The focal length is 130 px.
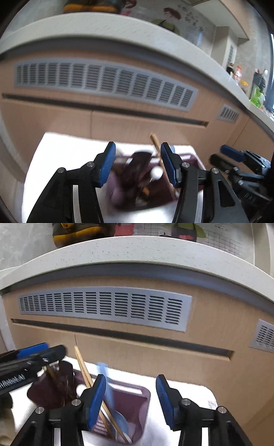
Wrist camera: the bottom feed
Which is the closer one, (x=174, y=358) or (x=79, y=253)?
(x=79, y=253)

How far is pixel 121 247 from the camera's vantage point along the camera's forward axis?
0.647ft

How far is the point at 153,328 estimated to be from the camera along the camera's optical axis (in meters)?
0.28

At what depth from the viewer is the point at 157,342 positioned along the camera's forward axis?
307mm

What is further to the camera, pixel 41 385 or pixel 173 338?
pixel 173 338

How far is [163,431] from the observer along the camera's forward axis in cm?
19.9

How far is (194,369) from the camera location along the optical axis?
305 mm

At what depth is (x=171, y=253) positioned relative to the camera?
187mm

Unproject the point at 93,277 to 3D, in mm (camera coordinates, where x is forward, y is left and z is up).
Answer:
(257, 96, 129)

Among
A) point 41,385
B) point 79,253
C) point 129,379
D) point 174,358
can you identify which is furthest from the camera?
point 129,379

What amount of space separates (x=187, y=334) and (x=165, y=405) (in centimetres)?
21.2

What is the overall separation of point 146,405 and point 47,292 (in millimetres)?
375

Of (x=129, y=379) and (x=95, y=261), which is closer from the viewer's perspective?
(x=95, y=261)

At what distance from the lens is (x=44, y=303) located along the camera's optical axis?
31.2 cm

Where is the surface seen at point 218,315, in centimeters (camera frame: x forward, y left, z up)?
(23.6, -17.5, 4.3)

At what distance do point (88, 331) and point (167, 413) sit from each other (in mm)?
308

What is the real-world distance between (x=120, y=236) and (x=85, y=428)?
27.3 cm

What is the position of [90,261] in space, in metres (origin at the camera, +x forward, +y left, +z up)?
(0.219, 0.089, 0.148)

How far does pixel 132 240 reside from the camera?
18.8cm

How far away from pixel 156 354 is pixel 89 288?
0.730ft

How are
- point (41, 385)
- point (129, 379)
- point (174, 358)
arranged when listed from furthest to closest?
point (129, 379) → point (174, 358) → point (41, 385)

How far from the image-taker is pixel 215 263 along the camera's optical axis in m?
0.17

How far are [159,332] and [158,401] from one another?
160 millimetres
